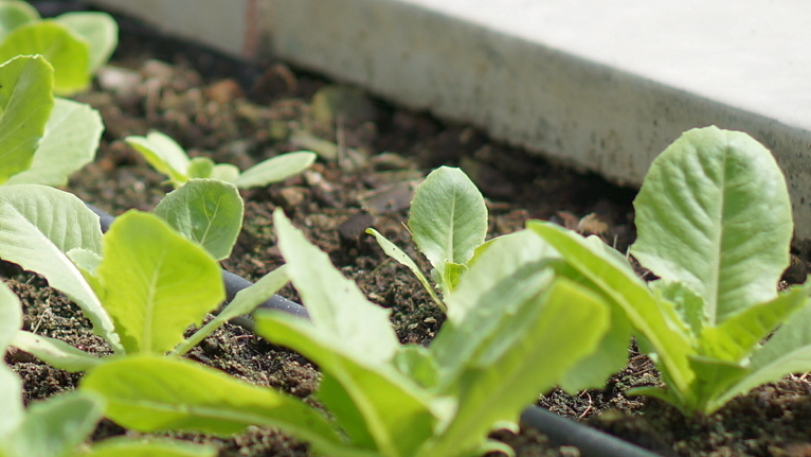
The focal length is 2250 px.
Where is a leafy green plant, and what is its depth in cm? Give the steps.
Location: (374, 373)
Edges: (85, 389), (597, 345)
Size in the image = √((597 - 85)² + (389 - 345)²) = 514 px
Real size ≈ 16.3 cm
Depth = focal length × real size / size in the image = 2250 × 16.3 / 514 = 71.4 cm
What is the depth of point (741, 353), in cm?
77.2
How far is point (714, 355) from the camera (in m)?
0.78
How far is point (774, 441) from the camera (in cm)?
78.4
